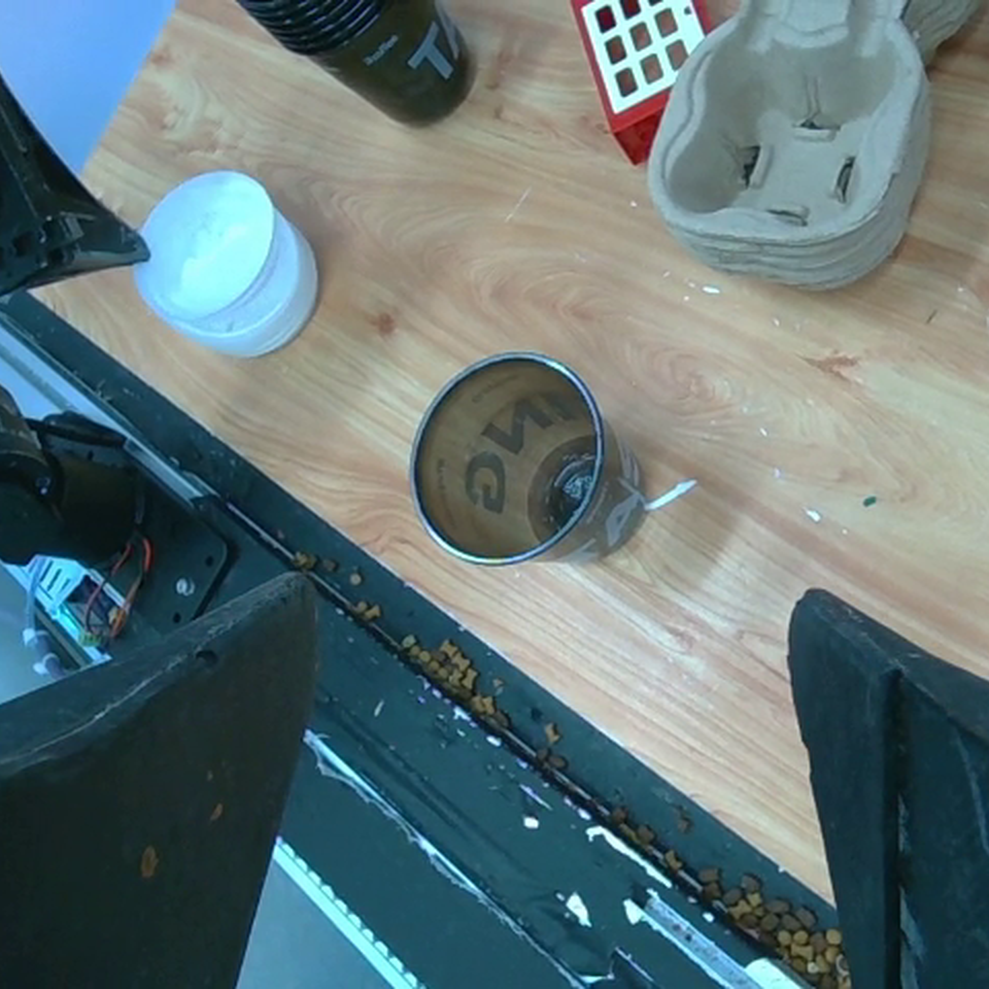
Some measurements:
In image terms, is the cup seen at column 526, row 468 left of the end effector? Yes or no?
Yes.

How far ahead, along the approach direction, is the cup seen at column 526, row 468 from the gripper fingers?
Roughly 201 millimeters.

